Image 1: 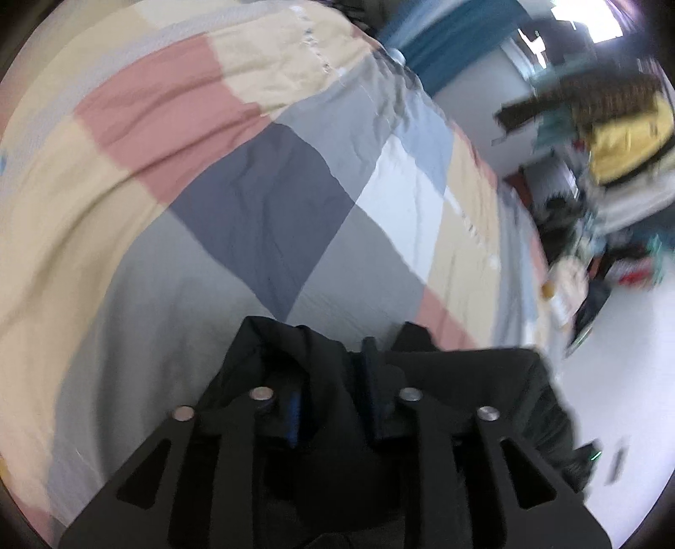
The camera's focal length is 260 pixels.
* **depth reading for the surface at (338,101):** 34.9 cm.
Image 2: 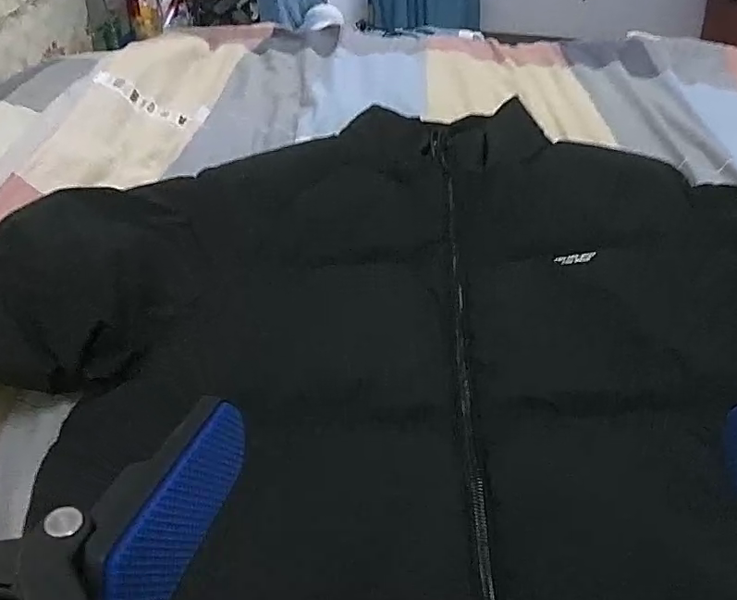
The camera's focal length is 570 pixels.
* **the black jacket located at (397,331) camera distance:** 40.7 cm.
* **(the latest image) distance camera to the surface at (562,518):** 28.3 cm.
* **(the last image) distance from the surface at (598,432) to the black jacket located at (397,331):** 15.7 cm.
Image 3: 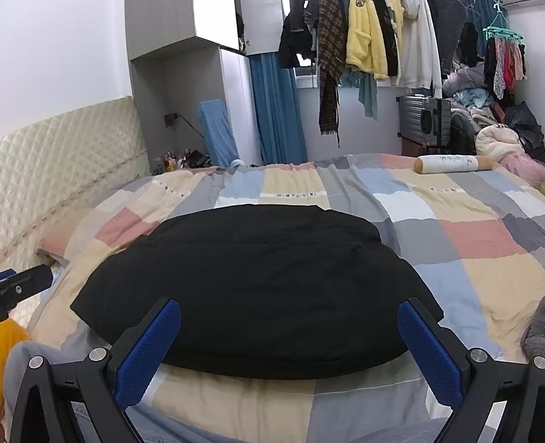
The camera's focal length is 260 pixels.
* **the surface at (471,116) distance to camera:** 150.1 cm.
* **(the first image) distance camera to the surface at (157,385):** 16.5 cm.
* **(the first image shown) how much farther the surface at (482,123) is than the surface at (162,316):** 137.8 cm.
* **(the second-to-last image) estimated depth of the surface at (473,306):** 42.6 cm.
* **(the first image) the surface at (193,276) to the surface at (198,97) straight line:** 21.9 cm.
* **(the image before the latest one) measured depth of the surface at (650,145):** 59.6 cm.
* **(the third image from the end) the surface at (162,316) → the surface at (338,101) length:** 38.8 cm.
